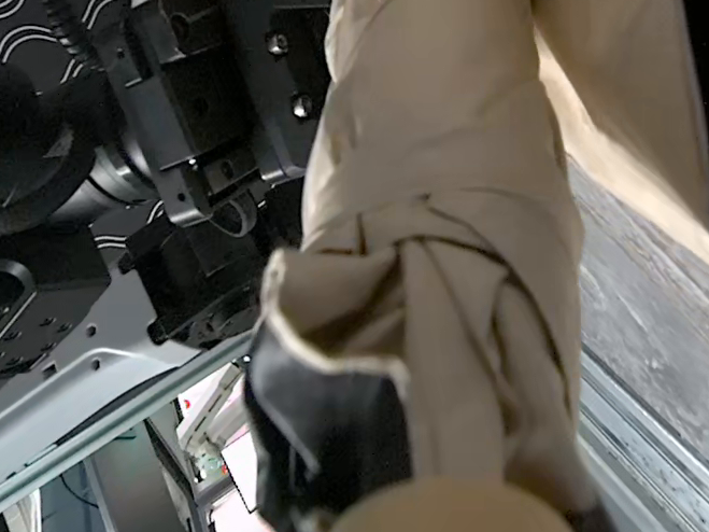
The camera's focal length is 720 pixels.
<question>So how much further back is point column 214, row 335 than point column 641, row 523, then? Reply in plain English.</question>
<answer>It's 12.8cm farther away.</answer>
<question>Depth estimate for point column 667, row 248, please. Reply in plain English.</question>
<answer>It's about 19.5cm away.</answer>
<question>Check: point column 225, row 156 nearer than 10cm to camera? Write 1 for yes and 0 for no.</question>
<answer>0</answer>
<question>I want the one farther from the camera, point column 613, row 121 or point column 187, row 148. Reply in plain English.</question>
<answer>It's point column 187, row 148.</answer>
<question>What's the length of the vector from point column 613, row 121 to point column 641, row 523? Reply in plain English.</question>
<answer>I get 24.8cm.</answer>
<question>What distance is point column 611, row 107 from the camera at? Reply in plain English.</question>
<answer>About 13.2cm from the camera.</answer>
